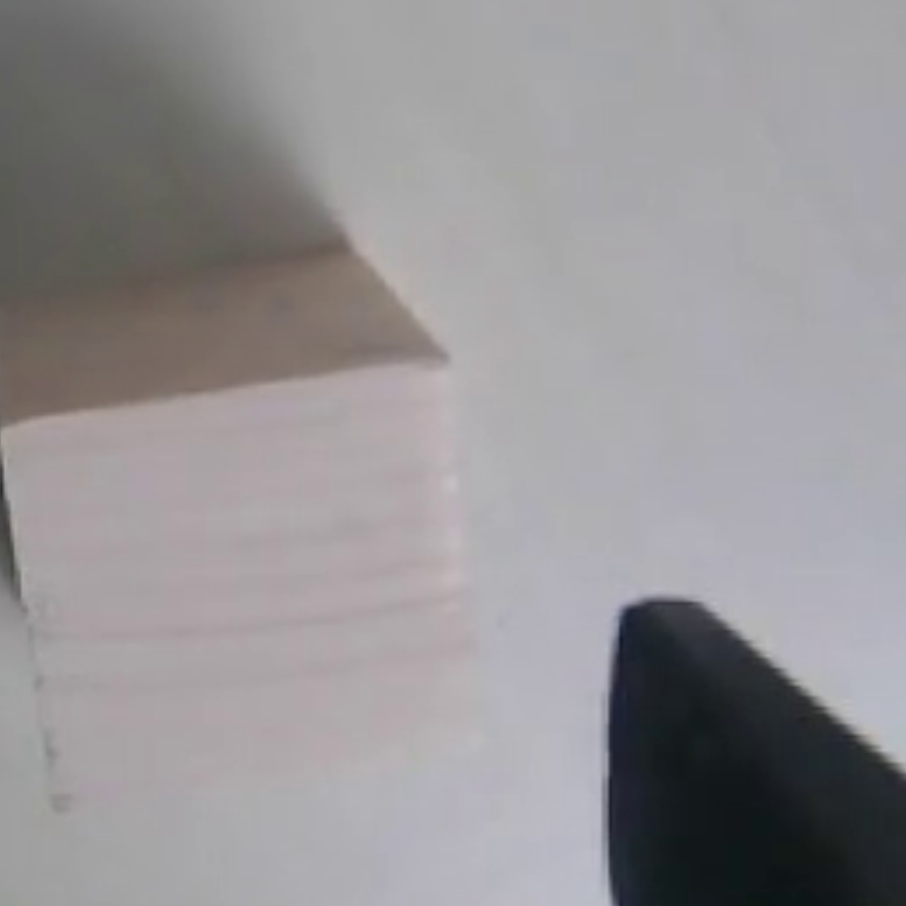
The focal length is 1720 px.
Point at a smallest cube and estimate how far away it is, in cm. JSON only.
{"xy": [222, 439], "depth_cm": 14.6}
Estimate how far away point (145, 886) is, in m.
0.201
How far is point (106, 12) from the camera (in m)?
0.175
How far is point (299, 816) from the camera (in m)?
0.202
